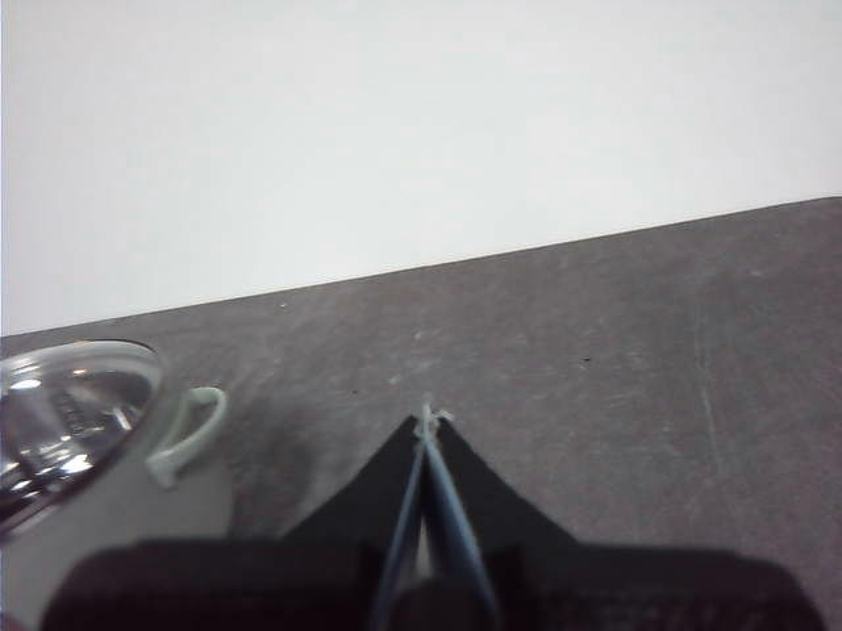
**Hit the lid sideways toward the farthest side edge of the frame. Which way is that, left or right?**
Right

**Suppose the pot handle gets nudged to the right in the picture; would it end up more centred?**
Yes

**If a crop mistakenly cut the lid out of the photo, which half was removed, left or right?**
Left

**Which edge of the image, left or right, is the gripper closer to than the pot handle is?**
Right

